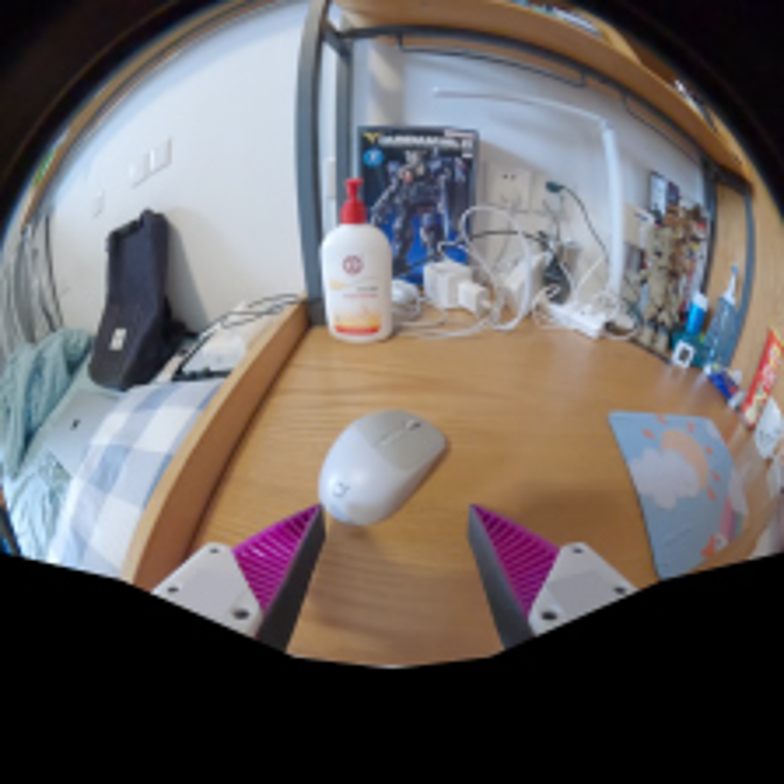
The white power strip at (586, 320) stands 1.7 in high.
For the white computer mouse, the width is 2.5 in.
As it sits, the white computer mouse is 1.4 in tall.
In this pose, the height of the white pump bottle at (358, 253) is 6.5 in.
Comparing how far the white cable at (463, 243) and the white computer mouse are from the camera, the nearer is the white computer mouse.
